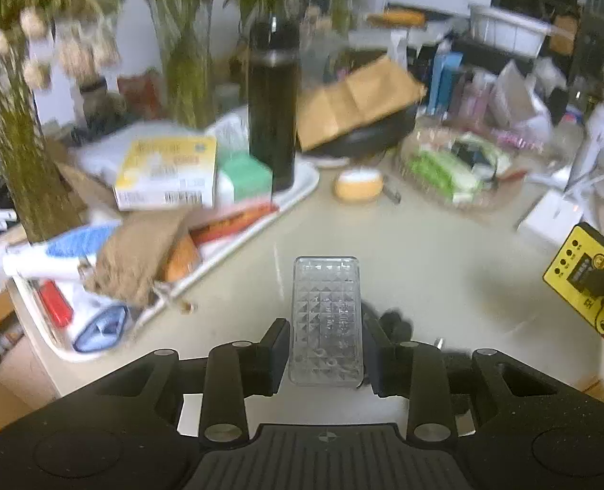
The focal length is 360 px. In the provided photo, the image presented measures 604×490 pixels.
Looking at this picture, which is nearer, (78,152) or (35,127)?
(35,127)

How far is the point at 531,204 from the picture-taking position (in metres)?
0.499

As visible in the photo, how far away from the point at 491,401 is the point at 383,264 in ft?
1.139

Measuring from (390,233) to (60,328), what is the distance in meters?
0.413

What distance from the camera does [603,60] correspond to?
1.064 m

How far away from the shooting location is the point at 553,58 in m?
0.950

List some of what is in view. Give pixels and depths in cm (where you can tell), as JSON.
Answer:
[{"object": "clear plastic case", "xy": [325, 317]}, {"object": "worktop", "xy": [424, 262], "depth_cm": 40.7}]

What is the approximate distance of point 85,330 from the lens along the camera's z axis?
0.872ft

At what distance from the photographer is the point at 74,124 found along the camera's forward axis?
708 millimetres

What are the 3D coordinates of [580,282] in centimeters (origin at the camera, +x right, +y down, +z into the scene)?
(19.6, 2.7, 19.3)

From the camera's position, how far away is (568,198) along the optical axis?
501 mm

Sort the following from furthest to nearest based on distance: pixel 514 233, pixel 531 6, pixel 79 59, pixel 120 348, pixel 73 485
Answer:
pixel 531 6 → pixel 514 233 → pixel 120 348 → pixel 79 59 → pixel 73 485

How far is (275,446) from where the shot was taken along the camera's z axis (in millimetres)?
58

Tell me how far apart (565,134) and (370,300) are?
92.5 centimetres

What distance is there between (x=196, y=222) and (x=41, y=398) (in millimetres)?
277

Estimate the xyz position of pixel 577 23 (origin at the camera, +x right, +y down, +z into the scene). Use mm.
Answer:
(1003, -839, 812)

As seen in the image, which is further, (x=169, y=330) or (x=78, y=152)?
(x=78, y=152)

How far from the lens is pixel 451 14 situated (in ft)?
3.618
